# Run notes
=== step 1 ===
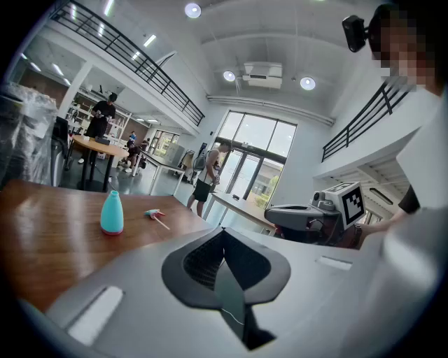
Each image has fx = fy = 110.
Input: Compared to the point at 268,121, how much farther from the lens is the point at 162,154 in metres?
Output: ~0.99 meters
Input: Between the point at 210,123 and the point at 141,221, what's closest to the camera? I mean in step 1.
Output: the point at 141,221
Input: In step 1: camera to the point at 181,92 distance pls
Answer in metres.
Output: ~3.53 meters
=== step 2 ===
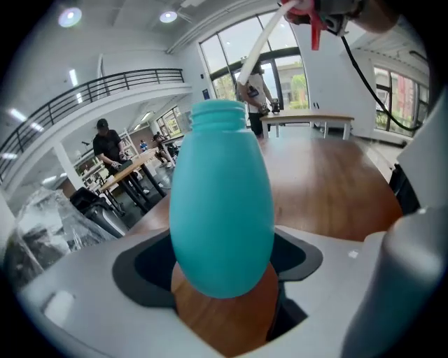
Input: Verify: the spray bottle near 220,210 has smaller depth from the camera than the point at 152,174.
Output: yes
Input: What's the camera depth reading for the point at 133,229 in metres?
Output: ~0.21 meters
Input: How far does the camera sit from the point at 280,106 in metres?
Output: ~3.05 meters
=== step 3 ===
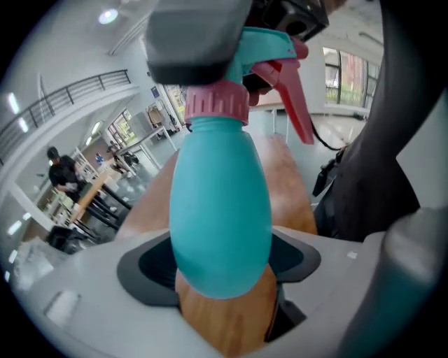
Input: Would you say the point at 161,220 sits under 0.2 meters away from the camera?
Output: no
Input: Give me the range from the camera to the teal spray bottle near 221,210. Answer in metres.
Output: ~0.06 meters
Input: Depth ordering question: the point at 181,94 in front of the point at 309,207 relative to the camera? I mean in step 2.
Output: no
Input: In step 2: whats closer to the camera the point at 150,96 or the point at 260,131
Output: the point at 260,131
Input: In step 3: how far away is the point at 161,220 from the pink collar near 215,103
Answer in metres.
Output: ~0.32 meters
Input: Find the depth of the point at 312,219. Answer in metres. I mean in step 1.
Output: ~0.15 meters
